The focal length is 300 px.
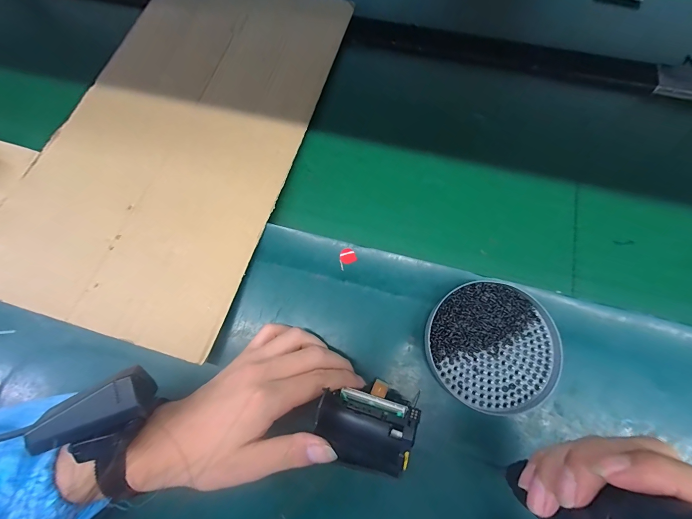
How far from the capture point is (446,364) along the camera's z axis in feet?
0.906

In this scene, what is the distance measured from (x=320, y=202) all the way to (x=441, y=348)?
0.668ft

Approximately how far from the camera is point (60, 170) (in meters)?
0.363

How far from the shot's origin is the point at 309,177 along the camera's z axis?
1.172 feet

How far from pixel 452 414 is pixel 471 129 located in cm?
32.4

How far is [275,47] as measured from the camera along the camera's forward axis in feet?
1.356

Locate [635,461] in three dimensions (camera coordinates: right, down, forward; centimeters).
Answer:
(12.6, 8.8, 13.2)

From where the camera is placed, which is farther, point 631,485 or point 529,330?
point 529,330

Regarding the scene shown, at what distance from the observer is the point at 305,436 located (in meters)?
0.205

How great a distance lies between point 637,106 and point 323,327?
47.1 cm

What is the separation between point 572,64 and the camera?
397 millimetres

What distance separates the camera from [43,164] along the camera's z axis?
36.5 cm

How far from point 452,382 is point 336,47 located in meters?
0.440

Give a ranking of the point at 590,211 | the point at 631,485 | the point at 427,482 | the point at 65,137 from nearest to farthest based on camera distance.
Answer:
the point at 631,485 → the point at 427,482 → the point at 590,211 → the point at 65,137

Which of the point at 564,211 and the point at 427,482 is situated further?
the point at 564,211

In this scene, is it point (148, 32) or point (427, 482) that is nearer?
point (427, 482)

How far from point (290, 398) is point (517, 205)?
31.1cm

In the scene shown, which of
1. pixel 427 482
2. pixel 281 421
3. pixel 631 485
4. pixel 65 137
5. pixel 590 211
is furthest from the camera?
pixel 65 137

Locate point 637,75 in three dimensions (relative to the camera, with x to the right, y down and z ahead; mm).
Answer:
(371, -234, 386)

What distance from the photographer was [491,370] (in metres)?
0.274

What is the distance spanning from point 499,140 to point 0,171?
1.987 feet

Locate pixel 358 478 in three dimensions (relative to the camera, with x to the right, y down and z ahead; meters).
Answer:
(0.010, 0.189, 0.262)

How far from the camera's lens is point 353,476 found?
0.861 feet
